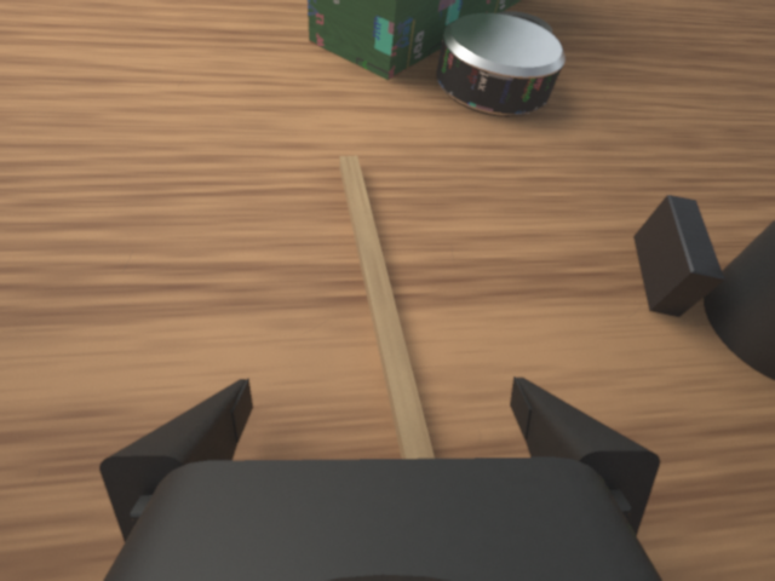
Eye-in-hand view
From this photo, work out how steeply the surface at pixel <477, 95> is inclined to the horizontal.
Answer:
90 deg.
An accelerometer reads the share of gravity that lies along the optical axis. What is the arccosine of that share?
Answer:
36 deg.
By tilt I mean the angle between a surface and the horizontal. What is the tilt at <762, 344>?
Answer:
86 deg.
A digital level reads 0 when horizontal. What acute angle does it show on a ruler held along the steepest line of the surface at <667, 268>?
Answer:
90 deg.
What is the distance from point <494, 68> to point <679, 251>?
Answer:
6.3 in.
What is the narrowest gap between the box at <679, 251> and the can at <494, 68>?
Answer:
4.6 in.
